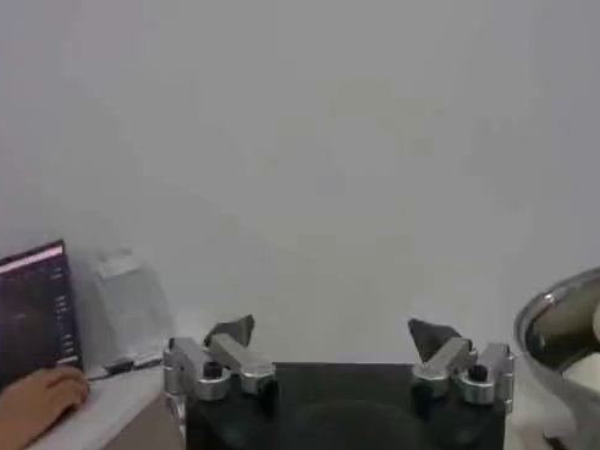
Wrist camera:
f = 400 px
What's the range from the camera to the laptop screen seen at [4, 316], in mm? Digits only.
790
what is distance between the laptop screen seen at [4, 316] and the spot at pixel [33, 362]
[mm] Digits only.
112
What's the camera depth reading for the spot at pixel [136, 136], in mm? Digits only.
748
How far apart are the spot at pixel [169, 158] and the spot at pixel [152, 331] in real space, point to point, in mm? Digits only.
326
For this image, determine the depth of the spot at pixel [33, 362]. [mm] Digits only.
763
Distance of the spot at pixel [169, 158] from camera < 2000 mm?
yes
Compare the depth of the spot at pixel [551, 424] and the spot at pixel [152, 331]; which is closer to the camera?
spot at pixel [551, 424]
